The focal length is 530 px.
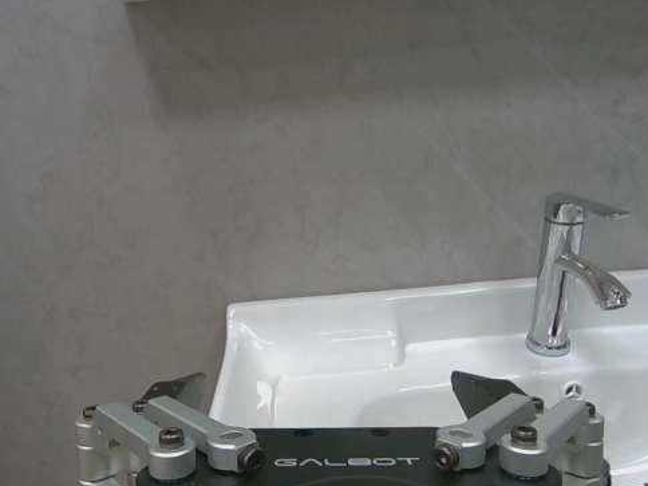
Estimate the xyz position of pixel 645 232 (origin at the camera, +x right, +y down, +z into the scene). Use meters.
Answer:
(0.421, -0.014, 0.702)

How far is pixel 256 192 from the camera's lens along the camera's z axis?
0.645 meters

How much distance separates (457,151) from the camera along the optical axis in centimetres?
65.3

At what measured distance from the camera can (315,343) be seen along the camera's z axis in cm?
64.8

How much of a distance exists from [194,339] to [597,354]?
0.506 meters

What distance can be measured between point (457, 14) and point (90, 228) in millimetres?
506

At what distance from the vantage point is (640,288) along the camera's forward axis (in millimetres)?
691

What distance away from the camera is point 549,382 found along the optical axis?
23.82 inches

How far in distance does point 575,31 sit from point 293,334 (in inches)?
19.20

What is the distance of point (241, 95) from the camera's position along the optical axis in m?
0.615

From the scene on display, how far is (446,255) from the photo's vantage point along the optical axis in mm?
686

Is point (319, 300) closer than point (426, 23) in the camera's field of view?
No

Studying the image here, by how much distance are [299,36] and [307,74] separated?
0.136 feet

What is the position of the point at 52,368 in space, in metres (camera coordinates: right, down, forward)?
(-0.369, 0.171, 0.690)

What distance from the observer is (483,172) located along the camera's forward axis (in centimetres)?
66.2

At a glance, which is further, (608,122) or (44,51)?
(608,122)
